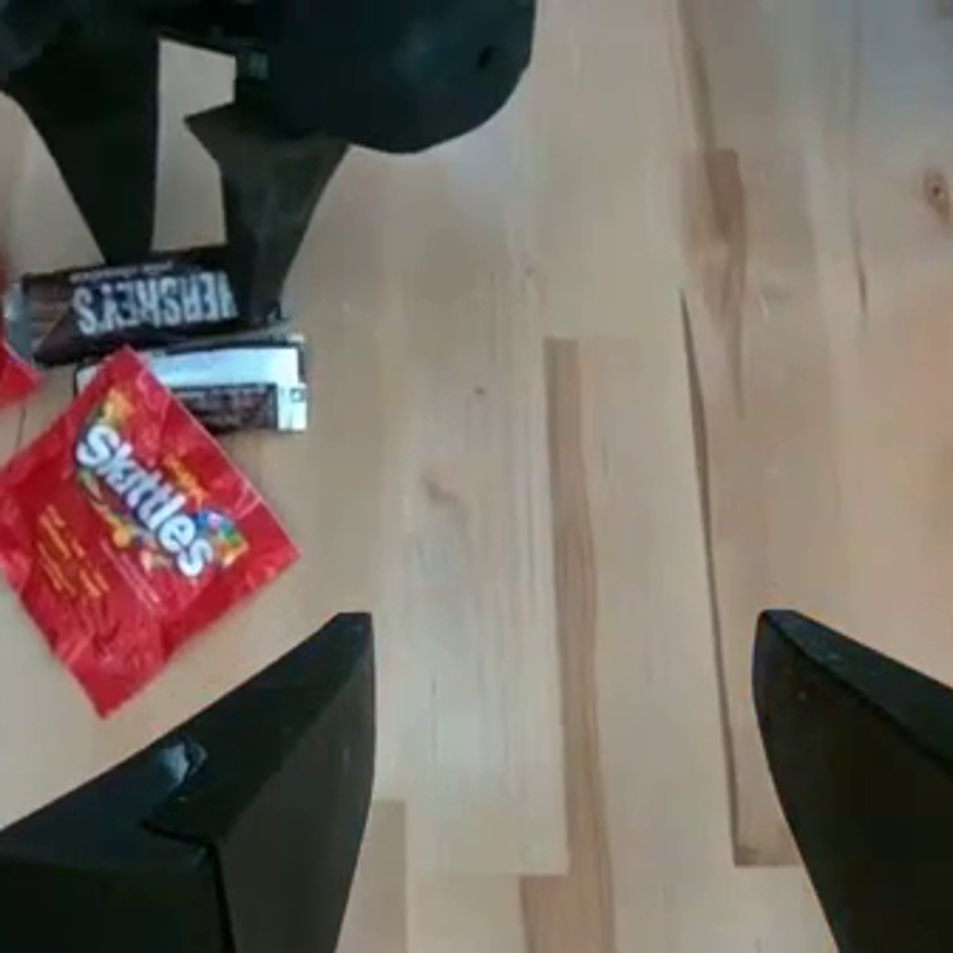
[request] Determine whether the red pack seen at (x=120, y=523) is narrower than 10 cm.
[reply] Yes
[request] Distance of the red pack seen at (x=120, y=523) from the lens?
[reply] The camera sees the red pack seen at (x=120, y=523) at a depth of 26.9 cm.
